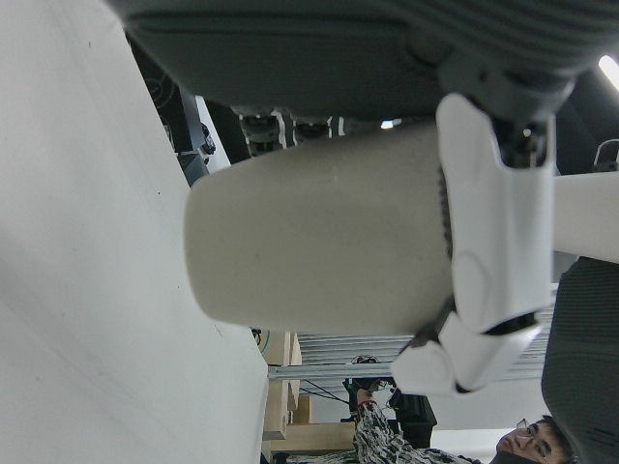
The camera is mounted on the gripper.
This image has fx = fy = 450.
Q1. Hey, which is nearer the camera, the spot at pixel <413, 350> or the spot at pixel <110, 423>?
A1. spot at pixel <413, 350>

Q2. Could you estimate how far the spot at pixel <482, 101> is from the camera, in cm? Leave out the unit.
A2. 7.3

Q3. The spot at pixel <268, 235> is how far from the camera, in cm? Leave out the unit.
A3. 11.5

Q4. Let me know the depth of the spot at pixel <97, 414>. Give it in cm. Leave out the unit.
A4. 48.6

